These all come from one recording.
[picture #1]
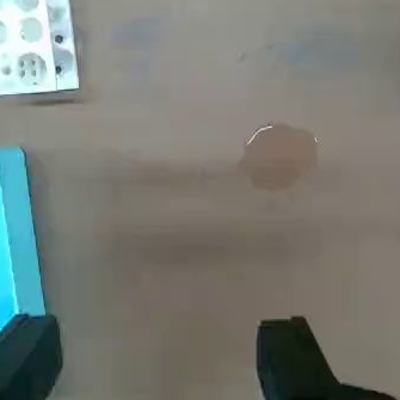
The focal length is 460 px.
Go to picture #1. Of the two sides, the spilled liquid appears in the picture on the right.
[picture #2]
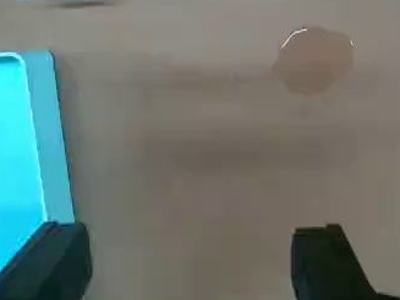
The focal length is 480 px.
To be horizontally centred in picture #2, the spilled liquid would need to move left.
